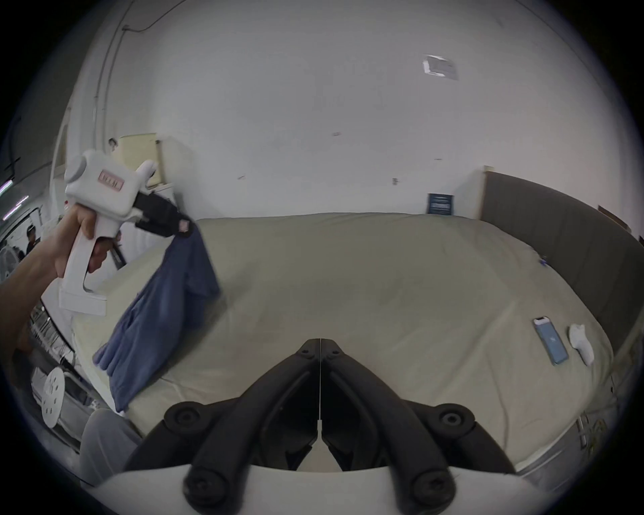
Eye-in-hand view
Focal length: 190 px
Operator: Please tell me the depth of the surface at (265, 150) as seen from the camera. (in cm) Answer in JSON.
Robot: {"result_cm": 103}
Operator: Give the pixel coordinates of a bed. Answer in JSON.
Robot: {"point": [383, 277]}
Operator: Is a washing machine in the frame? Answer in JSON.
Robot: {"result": false}
